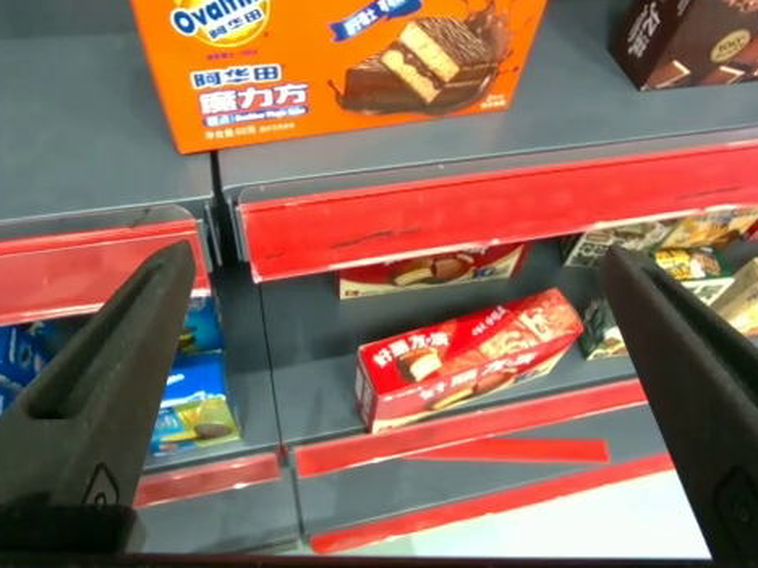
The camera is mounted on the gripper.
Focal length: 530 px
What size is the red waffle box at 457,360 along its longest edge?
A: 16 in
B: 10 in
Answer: B: 10 in
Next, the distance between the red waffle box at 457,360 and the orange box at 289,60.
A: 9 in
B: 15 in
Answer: B: 15 in
